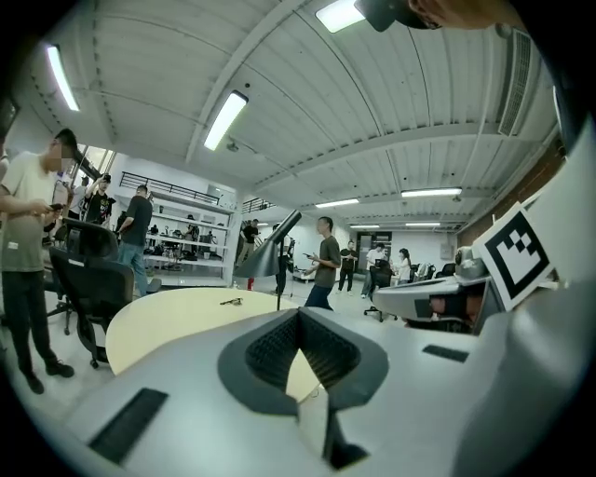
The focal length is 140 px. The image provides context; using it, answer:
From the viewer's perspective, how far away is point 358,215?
214.61 inches

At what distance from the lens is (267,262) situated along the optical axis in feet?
1.487

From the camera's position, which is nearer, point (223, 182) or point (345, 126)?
point (345, 126)

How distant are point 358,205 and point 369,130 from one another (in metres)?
3.222

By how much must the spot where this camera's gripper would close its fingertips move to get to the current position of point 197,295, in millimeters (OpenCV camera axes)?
(-669, 330, 674)

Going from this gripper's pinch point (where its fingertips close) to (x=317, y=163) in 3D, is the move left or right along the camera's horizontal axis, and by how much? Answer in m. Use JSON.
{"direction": "right", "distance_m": 0.361}

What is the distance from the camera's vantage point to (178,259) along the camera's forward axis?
2.296 meters

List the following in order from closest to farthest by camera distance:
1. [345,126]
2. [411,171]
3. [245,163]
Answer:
[345,126] → [411,171] → [245,163]

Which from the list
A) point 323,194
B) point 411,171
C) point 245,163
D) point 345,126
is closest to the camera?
point 345,126

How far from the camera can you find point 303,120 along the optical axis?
1690 mm

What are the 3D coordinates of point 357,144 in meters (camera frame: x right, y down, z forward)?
(0.966, -1.519, 1.955)

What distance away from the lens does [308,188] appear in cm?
397.6

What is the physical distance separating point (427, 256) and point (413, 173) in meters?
3.912

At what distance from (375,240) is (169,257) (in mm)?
6351

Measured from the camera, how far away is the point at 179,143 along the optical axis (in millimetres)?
2069

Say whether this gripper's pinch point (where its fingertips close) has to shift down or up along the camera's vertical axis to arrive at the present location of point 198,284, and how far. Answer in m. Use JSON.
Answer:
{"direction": "down", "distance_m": 0.930}

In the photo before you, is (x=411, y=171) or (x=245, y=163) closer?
(x=411, y=171)

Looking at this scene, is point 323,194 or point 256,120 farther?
point 323,194

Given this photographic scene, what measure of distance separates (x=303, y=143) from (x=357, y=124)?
37.07 inches

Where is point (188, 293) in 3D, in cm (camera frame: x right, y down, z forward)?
(-72.3, 37.1, 76.3)

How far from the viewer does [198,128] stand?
60.17 inches

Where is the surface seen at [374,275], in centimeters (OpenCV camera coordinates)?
(153.6, 74.4, 256.5)

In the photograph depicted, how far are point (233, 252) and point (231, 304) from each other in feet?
9.663

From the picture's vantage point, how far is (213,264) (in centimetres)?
287.5

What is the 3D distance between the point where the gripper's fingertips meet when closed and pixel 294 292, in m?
4.001

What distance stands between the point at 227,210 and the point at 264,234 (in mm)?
3555

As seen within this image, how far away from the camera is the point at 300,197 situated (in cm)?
478.7
